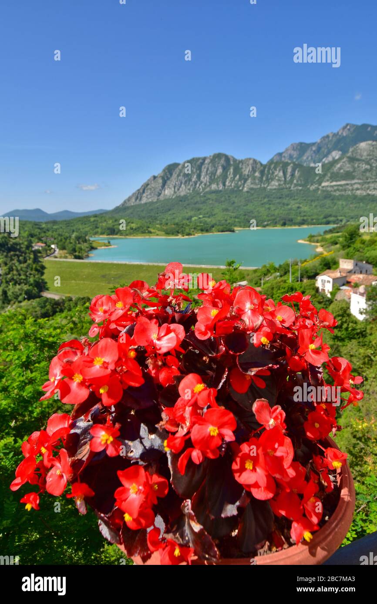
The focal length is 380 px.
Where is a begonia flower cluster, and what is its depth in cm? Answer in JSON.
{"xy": [194, 422], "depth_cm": 48.3}
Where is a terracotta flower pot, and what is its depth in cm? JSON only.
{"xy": [302, 550], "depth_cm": 49.2}
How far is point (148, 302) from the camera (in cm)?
50.2
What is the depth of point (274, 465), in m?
0.48
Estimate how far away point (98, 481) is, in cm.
49.1
